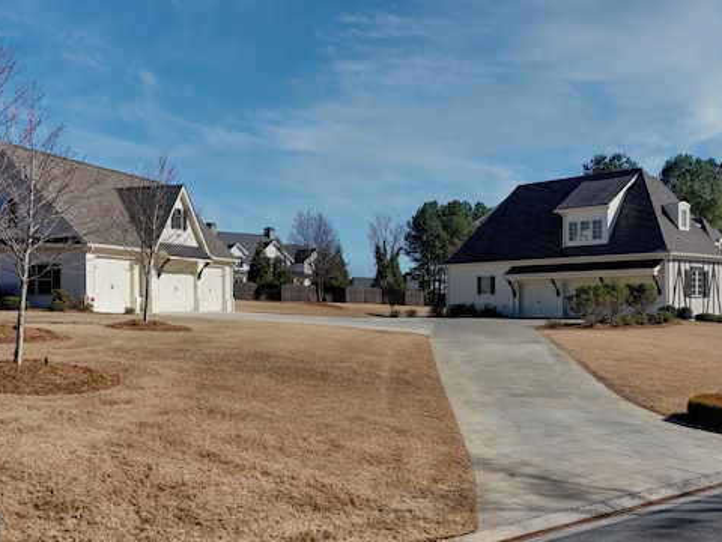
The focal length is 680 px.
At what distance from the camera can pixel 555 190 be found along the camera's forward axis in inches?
1689

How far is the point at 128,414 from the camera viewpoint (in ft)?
28.3

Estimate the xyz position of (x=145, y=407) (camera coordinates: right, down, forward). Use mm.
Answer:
(-2811, 1779, 9122)

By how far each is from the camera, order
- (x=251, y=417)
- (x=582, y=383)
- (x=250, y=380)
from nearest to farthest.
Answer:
(x=251, y=417), (x=250, y=380), (x=582, y=383)

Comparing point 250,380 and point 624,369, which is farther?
point 624,369

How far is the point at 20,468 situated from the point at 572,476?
6.11 m

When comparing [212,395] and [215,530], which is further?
[212,395]

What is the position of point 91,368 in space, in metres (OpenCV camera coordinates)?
(-4.35, 1.57, 11.33)

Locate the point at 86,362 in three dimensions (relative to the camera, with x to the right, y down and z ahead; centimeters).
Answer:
(-470, 156, 1205)

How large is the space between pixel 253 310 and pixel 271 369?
100 feet

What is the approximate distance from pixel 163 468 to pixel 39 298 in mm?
26090

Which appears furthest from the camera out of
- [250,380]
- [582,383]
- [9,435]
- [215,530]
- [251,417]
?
[582,383]

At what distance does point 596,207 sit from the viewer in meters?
36.8

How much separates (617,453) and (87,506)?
7047 millimetres

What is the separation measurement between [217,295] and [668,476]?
32.4m

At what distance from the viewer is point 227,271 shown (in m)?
39.4

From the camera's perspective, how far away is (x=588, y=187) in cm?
3958

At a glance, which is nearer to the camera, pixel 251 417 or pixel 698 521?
pixel 698 521

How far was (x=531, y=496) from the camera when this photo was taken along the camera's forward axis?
24.9 ft

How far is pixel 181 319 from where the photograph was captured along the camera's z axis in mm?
25958

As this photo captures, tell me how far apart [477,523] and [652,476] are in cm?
314

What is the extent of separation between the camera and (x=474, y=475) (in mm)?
8371

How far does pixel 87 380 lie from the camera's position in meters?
10.1
